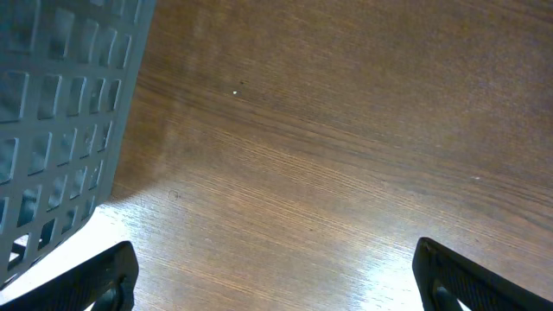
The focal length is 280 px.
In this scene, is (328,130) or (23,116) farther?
(328,130)

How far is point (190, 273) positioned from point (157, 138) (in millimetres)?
154

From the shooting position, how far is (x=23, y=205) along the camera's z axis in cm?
17.2

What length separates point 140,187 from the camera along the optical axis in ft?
0.99

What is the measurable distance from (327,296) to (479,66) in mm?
273

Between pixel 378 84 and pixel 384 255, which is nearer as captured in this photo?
pixel 378 84

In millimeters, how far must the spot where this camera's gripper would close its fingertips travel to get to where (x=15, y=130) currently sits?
154

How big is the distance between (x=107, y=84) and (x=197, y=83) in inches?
3.16

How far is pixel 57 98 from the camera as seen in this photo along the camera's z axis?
0.17m

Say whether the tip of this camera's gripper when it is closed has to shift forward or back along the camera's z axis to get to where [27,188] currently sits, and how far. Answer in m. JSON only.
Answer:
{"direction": "forward", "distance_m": 0.074}

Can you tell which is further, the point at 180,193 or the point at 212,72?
the point at 180,193

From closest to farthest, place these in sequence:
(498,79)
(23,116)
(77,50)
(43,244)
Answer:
(23,116), (77,50), (43,244), (498,79)

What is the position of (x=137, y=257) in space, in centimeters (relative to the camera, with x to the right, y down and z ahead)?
(-15.9, 11.4, 31.6)

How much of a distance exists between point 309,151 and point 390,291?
17.4 cm

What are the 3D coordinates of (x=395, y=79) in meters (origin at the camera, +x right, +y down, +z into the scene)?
(0.109, -0.071, 0.258)

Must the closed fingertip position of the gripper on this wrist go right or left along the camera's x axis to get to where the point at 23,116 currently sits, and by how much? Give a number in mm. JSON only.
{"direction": "left", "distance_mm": 135}

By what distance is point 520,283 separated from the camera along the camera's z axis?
0.925ft

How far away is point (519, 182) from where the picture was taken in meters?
0.26

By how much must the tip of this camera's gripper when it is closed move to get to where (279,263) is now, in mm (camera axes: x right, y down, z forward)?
(3, 82, 207)

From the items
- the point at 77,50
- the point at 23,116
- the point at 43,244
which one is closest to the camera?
the point at 23,116

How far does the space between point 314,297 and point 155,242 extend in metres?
0.19

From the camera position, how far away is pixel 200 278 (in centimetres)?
31.4

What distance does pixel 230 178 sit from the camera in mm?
290

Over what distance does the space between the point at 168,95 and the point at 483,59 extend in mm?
295

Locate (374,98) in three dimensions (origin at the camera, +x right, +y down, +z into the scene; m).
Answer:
(0.091, -0.055, 0.263)

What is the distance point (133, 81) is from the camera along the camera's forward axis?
0.886ft

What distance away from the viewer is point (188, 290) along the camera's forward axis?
0.32 m
